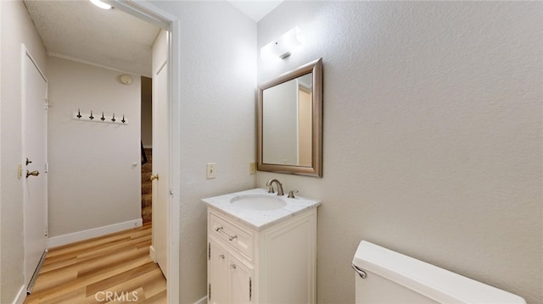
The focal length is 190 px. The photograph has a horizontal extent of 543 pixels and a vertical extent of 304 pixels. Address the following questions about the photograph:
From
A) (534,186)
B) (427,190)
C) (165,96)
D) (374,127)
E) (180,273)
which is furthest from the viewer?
(165,96)

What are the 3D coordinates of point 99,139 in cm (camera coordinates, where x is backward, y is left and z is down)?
(-249, 226, -17)

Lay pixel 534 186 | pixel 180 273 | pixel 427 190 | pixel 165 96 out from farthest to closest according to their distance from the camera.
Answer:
1. pixel 165 96
2. pixel 180 273
3. pixel 427 190
4. pixel 534 186

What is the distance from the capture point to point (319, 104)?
122 centimetres

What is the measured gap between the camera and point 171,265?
1.26 m

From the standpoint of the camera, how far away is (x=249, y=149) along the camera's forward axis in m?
1.67

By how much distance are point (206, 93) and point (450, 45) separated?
1.37 m

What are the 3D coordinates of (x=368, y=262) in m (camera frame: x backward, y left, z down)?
(-0.84, -0.43, 0.49)

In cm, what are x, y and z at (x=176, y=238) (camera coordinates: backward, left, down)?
(-126, 64, 58)

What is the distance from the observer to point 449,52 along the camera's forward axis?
2.65 ft

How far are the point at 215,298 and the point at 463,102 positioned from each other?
1.68 meters

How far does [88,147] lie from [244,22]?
2500mm

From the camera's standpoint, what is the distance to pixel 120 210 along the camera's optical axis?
8.70ft

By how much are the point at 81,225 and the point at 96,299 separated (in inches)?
55.7

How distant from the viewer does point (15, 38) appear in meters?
1.29

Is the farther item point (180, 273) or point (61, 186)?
point (61, 186)

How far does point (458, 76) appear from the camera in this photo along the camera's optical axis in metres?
0.79

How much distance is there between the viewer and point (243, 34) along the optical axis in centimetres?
161

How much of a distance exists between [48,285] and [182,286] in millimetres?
1328

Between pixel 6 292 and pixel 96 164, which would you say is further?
pixel 96 164

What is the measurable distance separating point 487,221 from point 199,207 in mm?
1500

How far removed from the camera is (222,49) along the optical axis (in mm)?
1474
